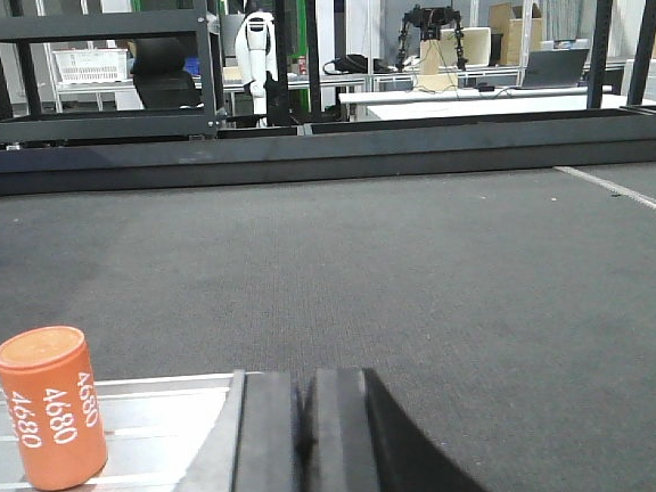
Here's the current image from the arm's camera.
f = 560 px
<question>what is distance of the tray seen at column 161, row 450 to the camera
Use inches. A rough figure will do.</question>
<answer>13</answer>
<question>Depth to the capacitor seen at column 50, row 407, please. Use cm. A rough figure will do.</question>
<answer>30</answer>
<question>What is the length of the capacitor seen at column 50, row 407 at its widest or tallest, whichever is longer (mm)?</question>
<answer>90</answer>
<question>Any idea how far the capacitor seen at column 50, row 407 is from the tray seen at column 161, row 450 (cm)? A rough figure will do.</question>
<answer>8</answer>
